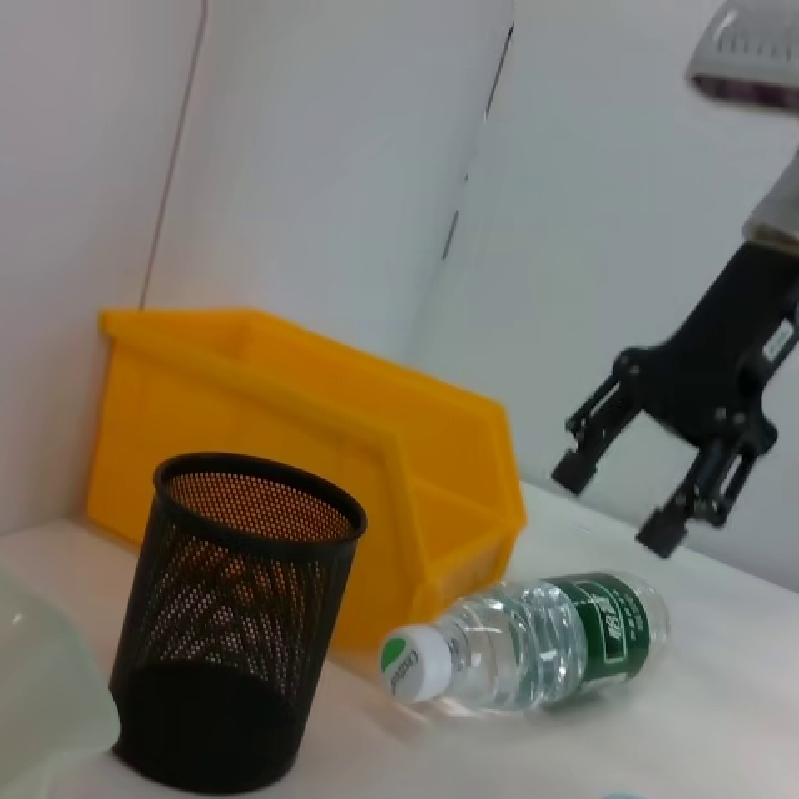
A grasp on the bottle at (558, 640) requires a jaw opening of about 2.3 inches.
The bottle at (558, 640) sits 19.1 inches from the camera.
